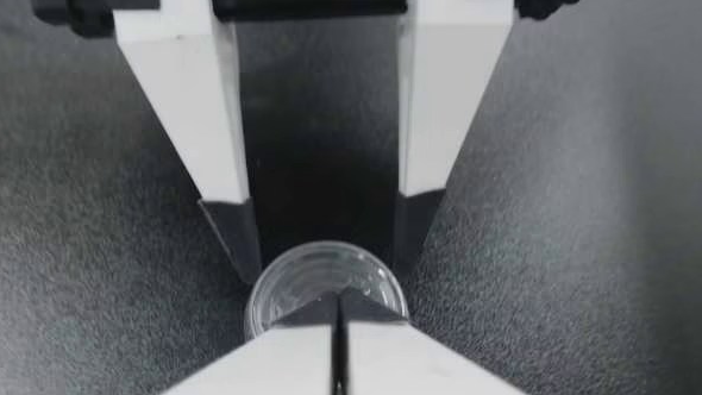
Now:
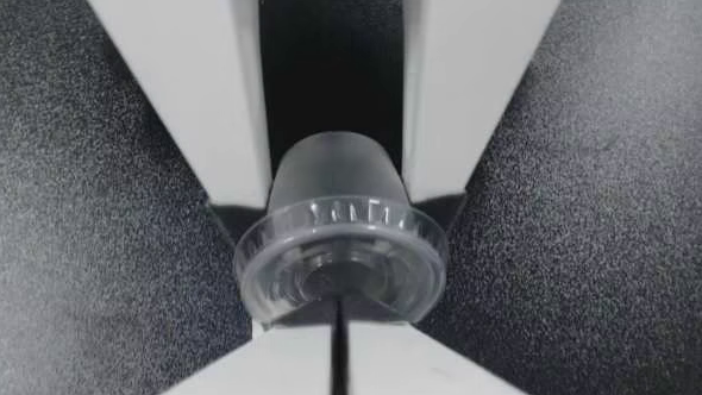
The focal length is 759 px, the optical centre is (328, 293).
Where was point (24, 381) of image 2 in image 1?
out of view
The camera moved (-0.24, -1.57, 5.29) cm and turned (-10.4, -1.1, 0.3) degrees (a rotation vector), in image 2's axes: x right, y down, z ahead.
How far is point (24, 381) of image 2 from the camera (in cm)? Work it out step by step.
In image 1: out of view, so can't triangulate
Depth by eye ~ 18.0 cm
